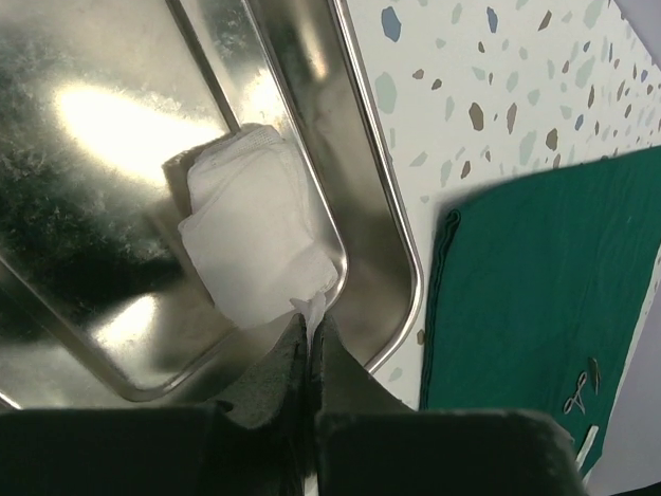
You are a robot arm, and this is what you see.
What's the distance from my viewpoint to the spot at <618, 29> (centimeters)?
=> about 35.2cm
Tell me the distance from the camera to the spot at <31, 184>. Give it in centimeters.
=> about 12.4cm
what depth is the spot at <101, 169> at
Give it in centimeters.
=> about 13.5cm
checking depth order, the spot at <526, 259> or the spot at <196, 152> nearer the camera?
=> the spot at <196, 152>
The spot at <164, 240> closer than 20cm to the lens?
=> yes
